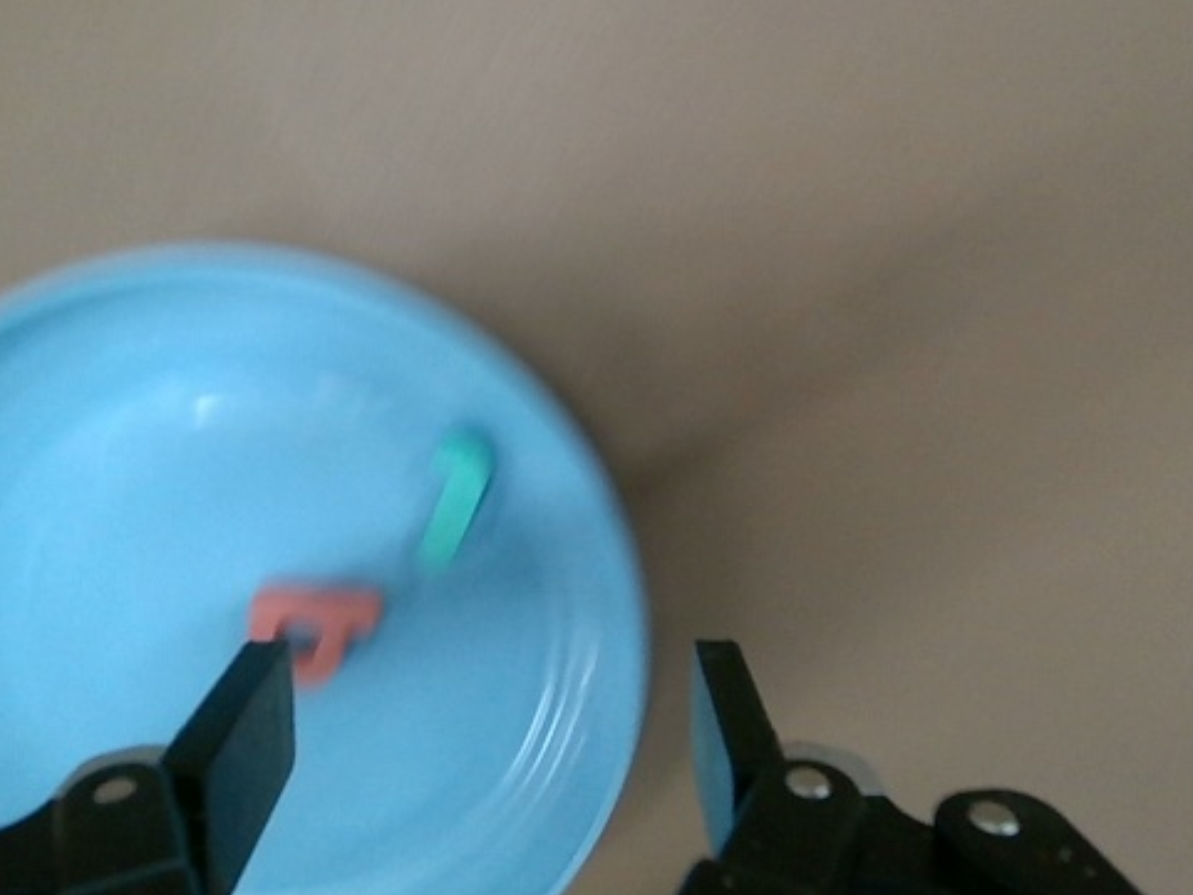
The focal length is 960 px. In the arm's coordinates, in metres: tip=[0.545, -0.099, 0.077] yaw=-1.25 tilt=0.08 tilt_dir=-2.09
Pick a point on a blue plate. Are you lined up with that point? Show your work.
Blue plate: at (23, 531)
Going straight down, the gripper lands at: (493, 523)
Error right in the picture ≈ -0.117 m
Error up in the picture ≈ 0.001 m
Picture right, in the arm's axes = (cos(yaw), sin(yaw)) = (cos(-1.25), sin(-1.25)) = (0.315, -0.949)
Picture up, in the arm's axes = (-sin(yaw), cos(yaw)) = (0.949, 0.315)
Move = error right · picture right + error up · picture up = -0.117 · (0.315, -0.949) + 0.001 · (0.949, 0.315) = (-0.036, 0.111) m
Goal = tip + move = (0.545, -0.099) + (-0.036, 0.111) = (0.509, 0.012) m
Distance to move = √((-0.036)² + 0.111²) = 0.117 m
Lined up (within 0.02 m)? 0.117 ≥ 0.02, so no
